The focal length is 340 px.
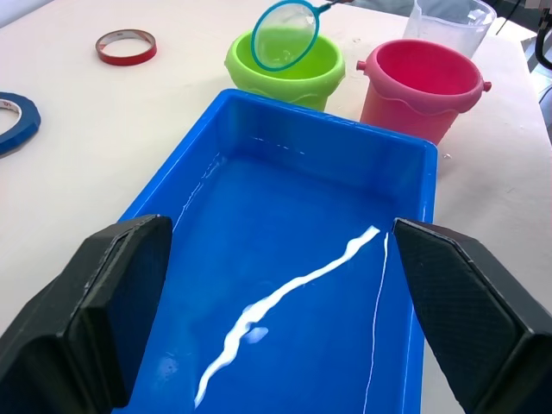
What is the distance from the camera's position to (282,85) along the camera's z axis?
0.276 m

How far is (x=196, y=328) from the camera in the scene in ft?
0.695

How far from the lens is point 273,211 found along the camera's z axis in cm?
28.0

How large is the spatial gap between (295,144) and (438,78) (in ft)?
0.563

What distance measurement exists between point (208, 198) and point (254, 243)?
58mm

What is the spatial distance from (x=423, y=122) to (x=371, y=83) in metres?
0.060

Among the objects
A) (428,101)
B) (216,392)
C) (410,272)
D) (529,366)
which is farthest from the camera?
(428,101)

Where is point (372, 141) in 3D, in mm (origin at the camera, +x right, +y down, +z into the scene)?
(75, -49, 264)

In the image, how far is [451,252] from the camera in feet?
0.229

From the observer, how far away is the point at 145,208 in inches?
8.10

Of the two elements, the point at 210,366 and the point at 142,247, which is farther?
the point at 210,366

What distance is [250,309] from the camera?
223 millimetres

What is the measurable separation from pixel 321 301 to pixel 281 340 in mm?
38

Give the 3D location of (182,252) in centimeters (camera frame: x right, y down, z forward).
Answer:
(-6.9, 3.4, 24.6)

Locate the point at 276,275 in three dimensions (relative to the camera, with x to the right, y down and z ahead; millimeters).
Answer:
(0, 50, 240)

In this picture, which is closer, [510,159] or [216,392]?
[216,392]

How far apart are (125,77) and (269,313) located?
14.12 inches

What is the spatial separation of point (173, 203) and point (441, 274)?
0.203m

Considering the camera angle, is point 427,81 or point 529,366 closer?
point 529,366

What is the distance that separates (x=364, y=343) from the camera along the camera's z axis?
21.1 centimetres

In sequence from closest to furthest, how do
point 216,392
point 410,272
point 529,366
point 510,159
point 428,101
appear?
point 529,366
point 410,272
point 216,392
point 428,101
point 510,159

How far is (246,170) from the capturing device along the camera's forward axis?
306 millimetres

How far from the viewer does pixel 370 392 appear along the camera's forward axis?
19.1cm
